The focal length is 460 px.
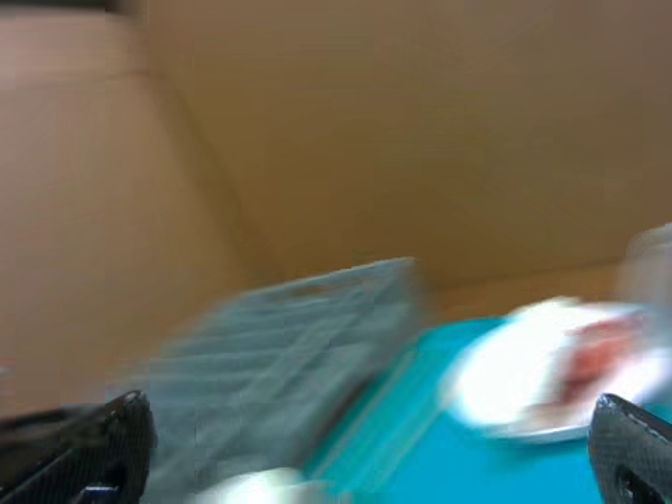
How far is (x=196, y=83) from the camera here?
974 mm

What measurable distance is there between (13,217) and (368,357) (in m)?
0.662

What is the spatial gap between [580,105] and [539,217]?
162mm

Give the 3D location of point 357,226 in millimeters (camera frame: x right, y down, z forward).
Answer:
(44, -50, 872)

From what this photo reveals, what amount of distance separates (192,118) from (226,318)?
1.501 ft

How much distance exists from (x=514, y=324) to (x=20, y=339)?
30.73 inches

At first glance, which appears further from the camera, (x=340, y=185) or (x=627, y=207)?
(x=340, y=185)

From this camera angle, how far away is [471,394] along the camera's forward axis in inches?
17.61

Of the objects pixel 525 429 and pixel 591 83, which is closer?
pixel 525 429

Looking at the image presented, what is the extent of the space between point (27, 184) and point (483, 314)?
80.1cm

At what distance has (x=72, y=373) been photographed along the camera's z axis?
83.0cm

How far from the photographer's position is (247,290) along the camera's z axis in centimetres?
111.3

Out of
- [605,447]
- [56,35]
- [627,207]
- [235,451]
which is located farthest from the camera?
[56,35]

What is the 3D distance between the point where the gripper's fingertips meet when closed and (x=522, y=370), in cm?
38.8

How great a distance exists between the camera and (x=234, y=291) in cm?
109.0

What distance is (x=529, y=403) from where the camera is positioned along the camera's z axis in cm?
38.3

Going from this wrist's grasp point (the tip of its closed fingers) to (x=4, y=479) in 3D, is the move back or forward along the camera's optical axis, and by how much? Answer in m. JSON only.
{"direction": "back", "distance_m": 0.031}

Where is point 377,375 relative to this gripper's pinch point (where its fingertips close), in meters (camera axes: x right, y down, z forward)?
(0.046, 0.122, 0.478)

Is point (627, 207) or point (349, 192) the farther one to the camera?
point (349, 192)

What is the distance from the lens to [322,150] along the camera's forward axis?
838mm

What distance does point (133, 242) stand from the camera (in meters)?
0.940

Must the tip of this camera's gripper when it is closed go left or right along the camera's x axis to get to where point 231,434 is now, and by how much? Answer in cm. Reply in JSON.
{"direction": "left", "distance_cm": 11.5}

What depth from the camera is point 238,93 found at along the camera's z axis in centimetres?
90.8

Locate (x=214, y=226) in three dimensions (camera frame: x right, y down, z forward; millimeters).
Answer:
(-276, -60, 1072)

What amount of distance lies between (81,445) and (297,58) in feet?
2.586

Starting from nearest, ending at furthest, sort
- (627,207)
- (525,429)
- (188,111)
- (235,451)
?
(525,429) < (235,451) < (627,207) < (188,111)

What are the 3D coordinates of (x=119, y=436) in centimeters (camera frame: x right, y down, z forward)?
(-3.9, 3.4, 8.6)
